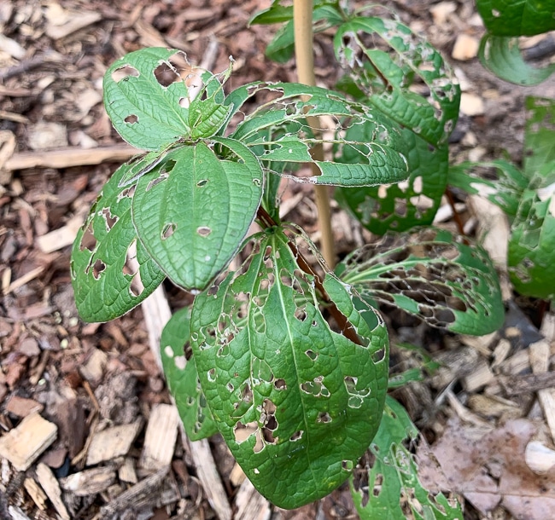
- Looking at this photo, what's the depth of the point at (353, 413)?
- Roughly 356 millimeters
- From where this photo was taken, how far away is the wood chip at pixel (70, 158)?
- Roughly 554 millimeters
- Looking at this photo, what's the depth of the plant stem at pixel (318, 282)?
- Roughly 375 millimeters
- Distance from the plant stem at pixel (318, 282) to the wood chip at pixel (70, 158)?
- Roughly 253 millimeters
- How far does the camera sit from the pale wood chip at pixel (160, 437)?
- Roughly 465 millimeters
